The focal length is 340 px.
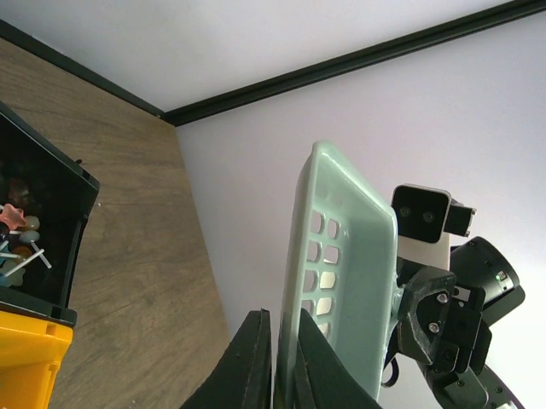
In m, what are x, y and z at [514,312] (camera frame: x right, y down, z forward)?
(0.482, 0.213, 0.670)

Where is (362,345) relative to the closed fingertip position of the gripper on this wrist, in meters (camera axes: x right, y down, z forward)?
(0.036, 0.024, 0.047)

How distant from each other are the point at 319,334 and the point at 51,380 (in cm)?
24.3

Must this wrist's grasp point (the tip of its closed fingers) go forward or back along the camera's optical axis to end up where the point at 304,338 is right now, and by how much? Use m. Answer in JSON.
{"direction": "back", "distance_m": 0.022}

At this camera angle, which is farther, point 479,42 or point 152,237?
point 479,42

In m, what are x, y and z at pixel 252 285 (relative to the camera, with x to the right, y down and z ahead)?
(-0.052, 0.171, 0.737)

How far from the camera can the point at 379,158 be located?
71.0 cm

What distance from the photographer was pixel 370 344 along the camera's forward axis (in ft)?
0.46

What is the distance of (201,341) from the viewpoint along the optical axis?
1.830 feet

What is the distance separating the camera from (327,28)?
1.877ft

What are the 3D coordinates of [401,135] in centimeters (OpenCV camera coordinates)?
(26.4, -15.1, 70.4)

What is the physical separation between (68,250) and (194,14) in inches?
13.25

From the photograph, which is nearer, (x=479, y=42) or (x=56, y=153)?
(x=56, y=153)

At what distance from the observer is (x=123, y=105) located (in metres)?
0.52

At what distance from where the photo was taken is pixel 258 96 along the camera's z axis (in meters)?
0.72

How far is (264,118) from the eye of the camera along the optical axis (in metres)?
0.74

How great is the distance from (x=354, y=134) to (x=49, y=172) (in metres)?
0.59

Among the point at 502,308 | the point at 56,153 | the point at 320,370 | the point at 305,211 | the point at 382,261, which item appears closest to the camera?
the point at 320,370

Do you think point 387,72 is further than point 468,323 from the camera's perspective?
Yes

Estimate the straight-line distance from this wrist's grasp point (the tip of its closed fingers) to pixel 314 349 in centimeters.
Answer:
2.9

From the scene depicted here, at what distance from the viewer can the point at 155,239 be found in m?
0.50

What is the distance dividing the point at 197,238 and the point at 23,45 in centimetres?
40.1

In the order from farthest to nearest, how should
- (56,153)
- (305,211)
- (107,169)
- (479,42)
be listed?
(479,42) > (107,169) > (56,153) > (305,211)

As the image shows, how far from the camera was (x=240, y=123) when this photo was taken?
0.74 m

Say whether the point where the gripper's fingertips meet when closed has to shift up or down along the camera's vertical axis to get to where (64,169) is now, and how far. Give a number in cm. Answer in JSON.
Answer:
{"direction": "up", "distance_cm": 6.4}

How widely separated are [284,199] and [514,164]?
1.566 ft

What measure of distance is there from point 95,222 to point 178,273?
0.19 metres
